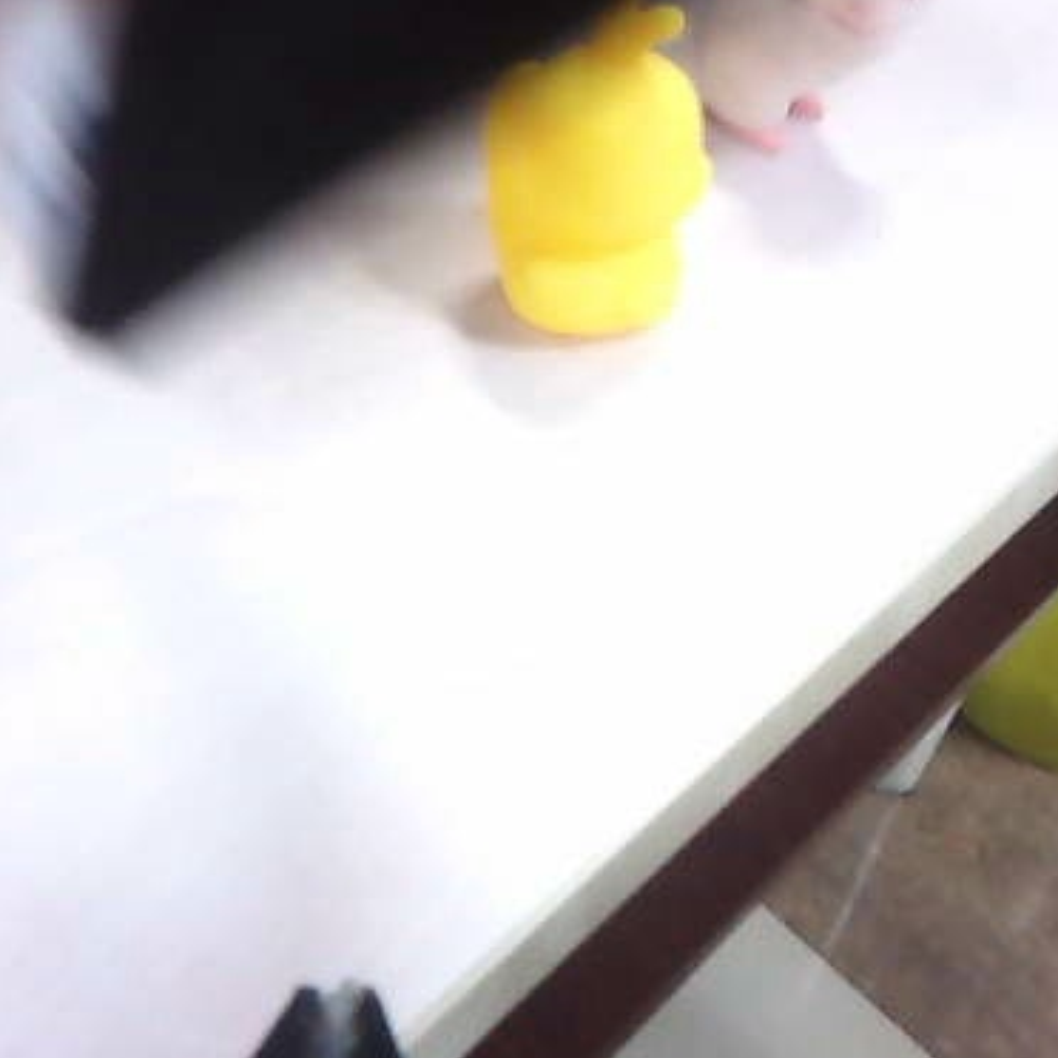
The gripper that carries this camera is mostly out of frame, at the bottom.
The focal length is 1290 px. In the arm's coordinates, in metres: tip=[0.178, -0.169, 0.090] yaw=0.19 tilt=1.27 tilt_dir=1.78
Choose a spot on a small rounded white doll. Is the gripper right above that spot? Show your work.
Small rounded white doll: pixel (806, 15)
Spot straight below the gripper: below the picture
Offset right in the picture ≈ 0.074 m
Offset up in the picture ≈ 0.221 m
Picture right, in the arm's axes = (cos(yaw), sin(yaw)) = (cos(0.19), sin(0.19)) = (0.982, 0.189)
Picture up, in the arm's axes = (-sin(yaw), cos(yaw)) = (-0.189, 0.982)
Move = offset right × picture right + offset up × picture up = 0.074 × (0.982, 0.189) + 0.221 × (-0.189, 0.982) = (0.031, 0.231) m
New position = tip + move = (0.178, -0.169) + (0.031, 0.231) = (0.209, 0.062) m
Distance to move = √(0.031² + 0.231²) = 0.233 m
Lined up (within 0.02 m)? 0.233 ≥ 0.02, so no
